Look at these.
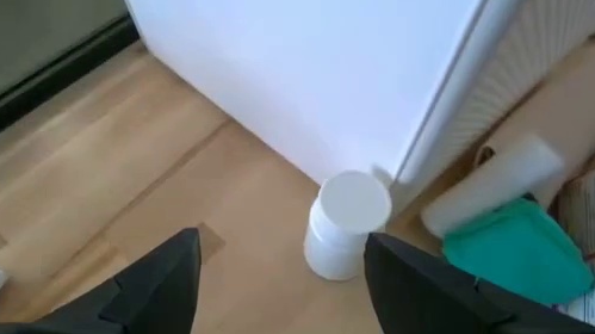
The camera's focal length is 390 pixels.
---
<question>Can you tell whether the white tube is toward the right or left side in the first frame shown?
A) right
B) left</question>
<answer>A</answer>
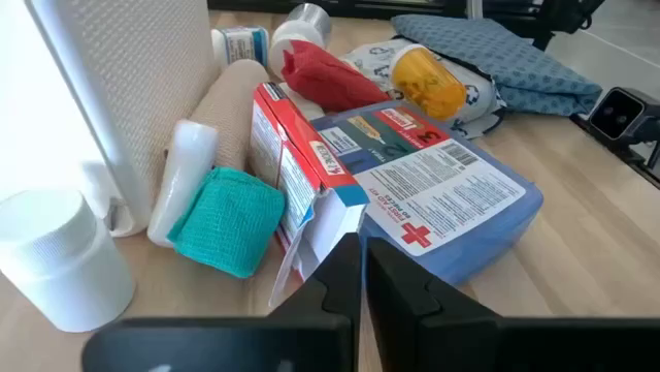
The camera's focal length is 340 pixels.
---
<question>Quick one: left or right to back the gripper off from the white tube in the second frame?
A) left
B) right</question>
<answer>B</answer>
